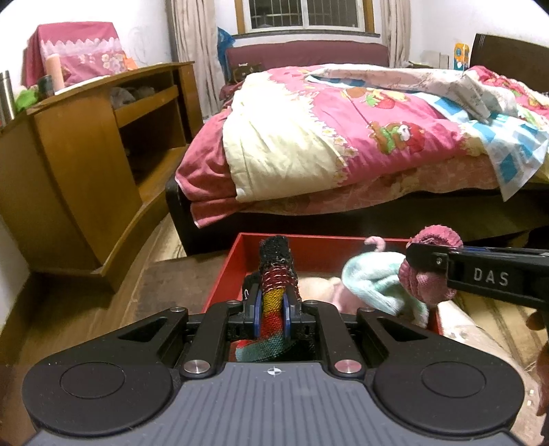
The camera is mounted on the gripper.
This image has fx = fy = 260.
distance between the striped knit sock at pixel x=276, y=271 and the wooden desk at pixel x=86, y=165 (m)	0.716
the pink cartoon quilt at pixel x=343, y=137–the red box at pixel x=225, y=271 distance (m)	0.277
the point at x=427, y=155/the wooden desk at pixel x=86, y=165 closer to camera	point at x=427, y=155
